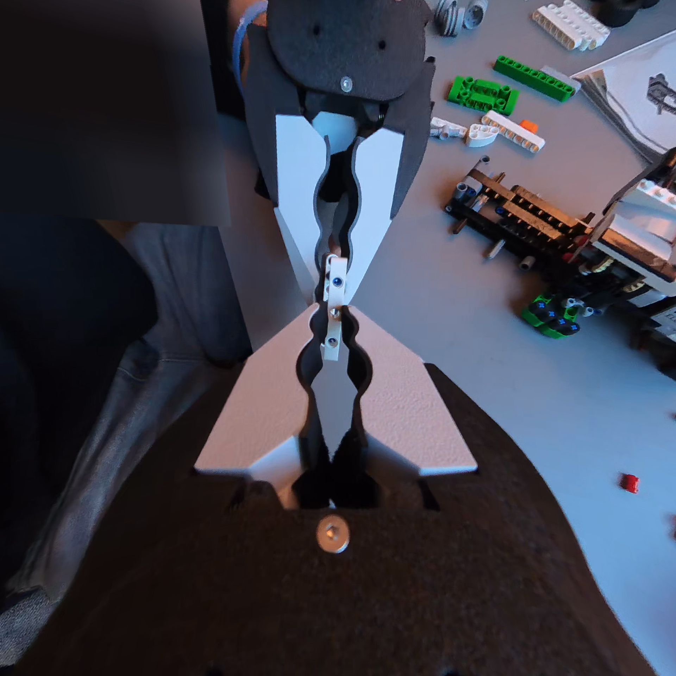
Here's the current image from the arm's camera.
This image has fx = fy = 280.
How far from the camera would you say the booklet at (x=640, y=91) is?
It's roughly 242 millimetres from the lens.
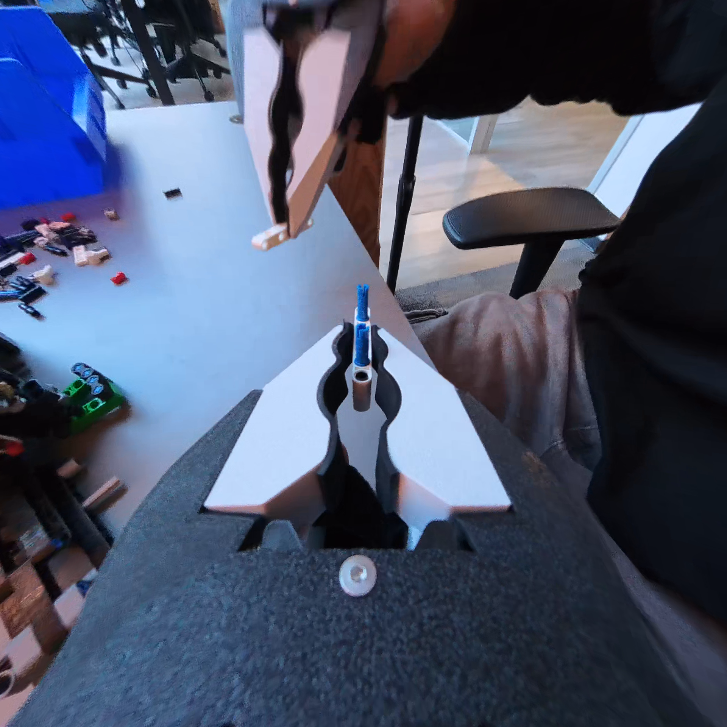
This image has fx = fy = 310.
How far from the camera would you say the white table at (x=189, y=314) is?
It's roughly 228 millimetres from the lens.
